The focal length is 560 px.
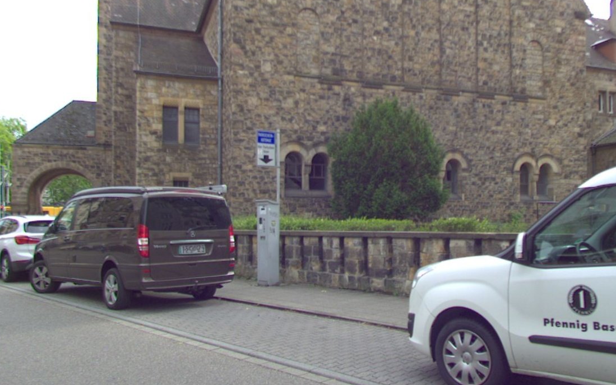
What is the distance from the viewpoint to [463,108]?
75.4ft

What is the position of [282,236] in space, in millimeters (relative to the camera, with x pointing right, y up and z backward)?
(-554, -936, -12104)

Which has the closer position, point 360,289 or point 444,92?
point 360,289

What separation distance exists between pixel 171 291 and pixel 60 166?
120 feet

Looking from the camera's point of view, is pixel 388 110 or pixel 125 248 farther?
pixel 388 110

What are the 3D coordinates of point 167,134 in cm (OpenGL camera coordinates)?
(-544, 217, -2207)

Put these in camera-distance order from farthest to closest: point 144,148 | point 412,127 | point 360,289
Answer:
point 144,148 > point 412,127 > point 360,289

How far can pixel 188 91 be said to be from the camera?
2213 cm

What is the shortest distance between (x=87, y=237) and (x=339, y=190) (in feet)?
36.7

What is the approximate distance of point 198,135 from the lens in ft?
85.4

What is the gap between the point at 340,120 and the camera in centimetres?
2138

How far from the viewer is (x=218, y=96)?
874 inches

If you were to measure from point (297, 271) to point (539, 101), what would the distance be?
17.2m

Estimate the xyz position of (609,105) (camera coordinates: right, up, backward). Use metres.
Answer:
(15.78, 4.44, -28.49)

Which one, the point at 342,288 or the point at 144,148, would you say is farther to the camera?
the point at 144,148

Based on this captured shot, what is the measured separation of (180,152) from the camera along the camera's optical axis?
862 inches

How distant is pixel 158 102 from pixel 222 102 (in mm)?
2376

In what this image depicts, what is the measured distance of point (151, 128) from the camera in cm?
2161

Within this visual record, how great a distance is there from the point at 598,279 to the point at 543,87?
2311 centimetres

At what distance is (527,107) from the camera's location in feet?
79.0

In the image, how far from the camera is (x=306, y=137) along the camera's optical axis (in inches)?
824

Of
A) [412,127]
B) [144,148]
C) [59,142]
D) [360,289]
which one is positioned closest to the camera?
[360,289]

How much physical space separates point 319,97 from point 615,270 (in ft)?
59.6
